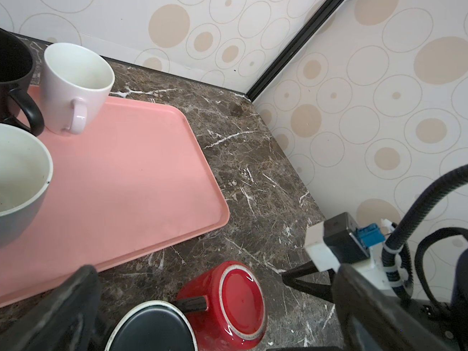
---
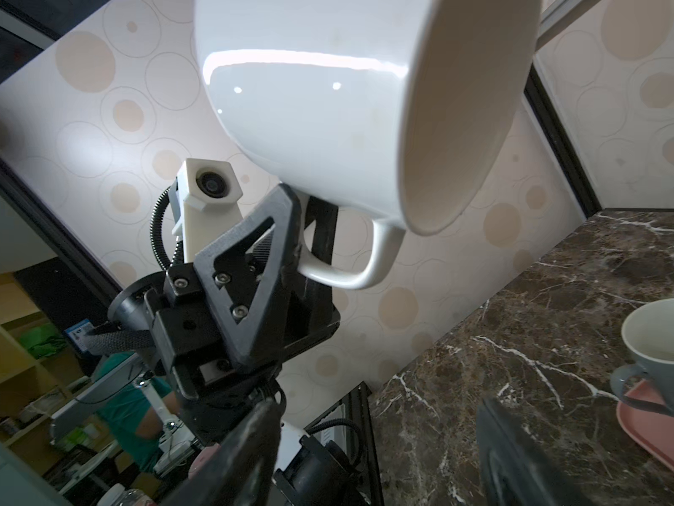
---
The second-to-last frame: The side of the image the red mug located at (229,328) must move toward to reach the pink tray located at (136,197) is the left.
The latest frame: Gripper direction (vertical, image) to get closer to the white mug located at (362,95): up.
